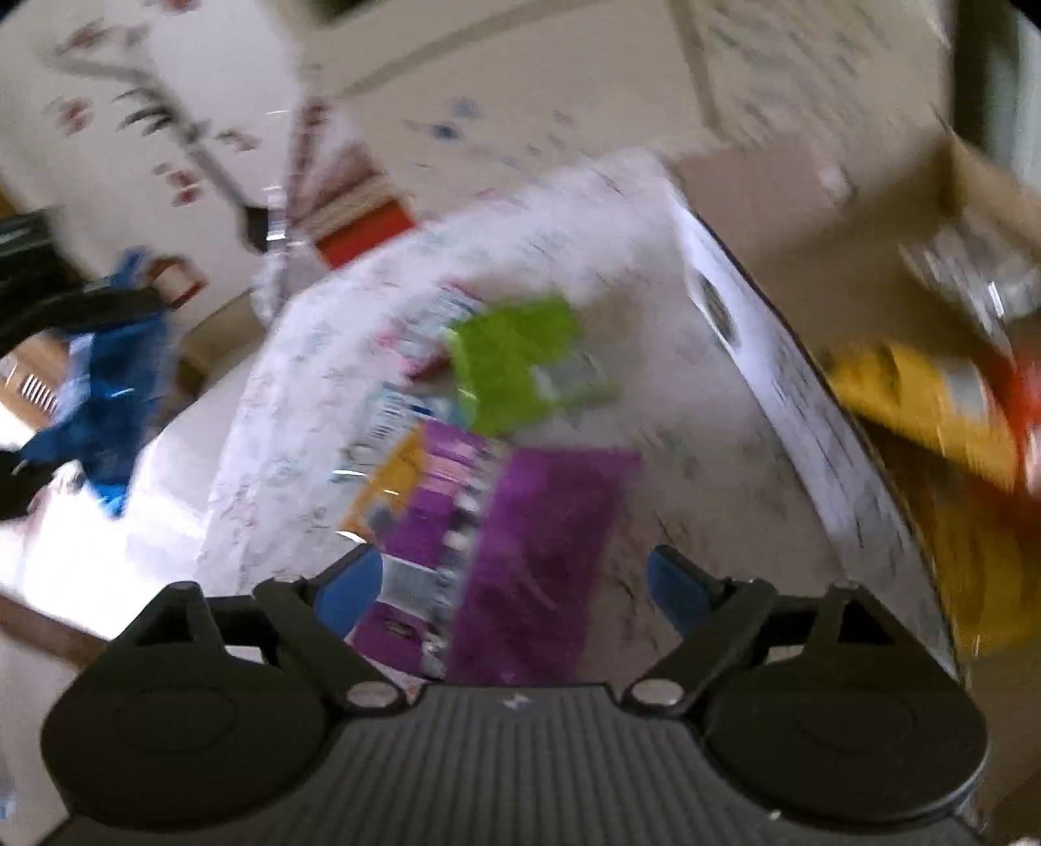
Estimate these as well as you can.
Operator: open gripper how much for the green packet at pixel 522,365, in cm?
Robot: About 6.3 centimeters
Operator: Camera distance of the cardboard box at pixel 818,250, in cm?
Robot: About 20.6 centimeters
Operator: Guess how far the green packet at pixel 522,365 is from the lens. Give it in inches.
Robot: About 9.3 inches
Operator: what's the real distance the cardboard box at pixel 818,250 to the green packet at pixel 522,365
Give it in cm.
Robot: About 17.2 centimeters
